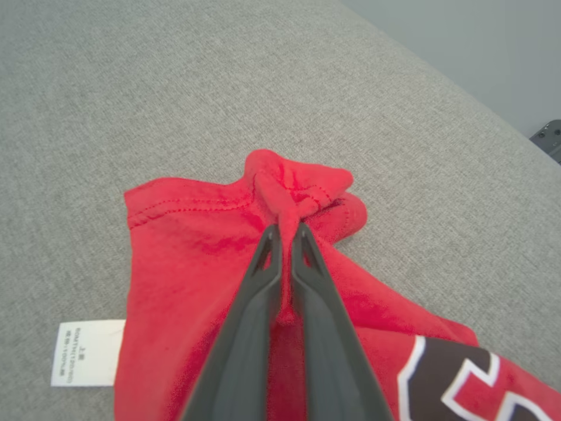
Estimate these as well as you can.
what is distance of the garment at pixel (182, 256) to the camera
(A) 130 mm
(B) 56 mm
(C) 37 mm
(D) 86 mm
A
How far back from the lens is point (353, 197)?
(A) 70 mm
(B) 149 mm
B
Quick one: point (527, 246) nearer the lens than point (503, 165)?
(A) No
(B) Yes
B
So which is further, point (197, 252) or point (305, 107)?
(A) point (305, 107)
(B) point (197, 252)
A
what's the real distance the garment at pixel (182, 256) to point (254, 124)
(A) 44 mm
(B) 93 mm
(C) 21 mm
B
what depth is point (254, 124) at
(A) 334 mm
(B) 179 mm
B
Range to point (92, 167)?
(A) 159 mm
(B) 85 mm
A
